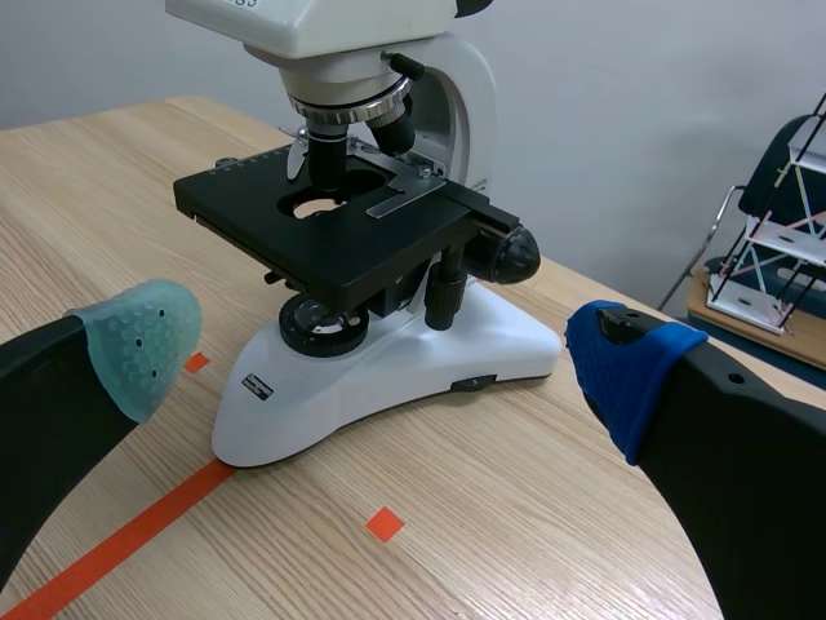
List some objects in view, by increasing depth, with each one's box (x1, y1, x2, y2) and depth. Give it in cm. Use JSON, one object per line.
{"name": "white microscope", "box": [166, 0, 560, 468], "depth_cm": 29.1}
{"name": "orange tape", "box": [0, 460, 235, 620], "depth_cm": 30.2}
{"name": "orange tape", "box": [367, 508, 404, 542], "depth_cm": 34.7}
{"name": "orange tape", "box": [185, 351, 210, 373], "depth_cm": 43.6}
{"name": "white rack", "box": [706, 94, 826, 335], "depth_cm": 103.6}
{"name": "chair", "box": [658, 115, 826, 311], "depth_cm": 106.7}

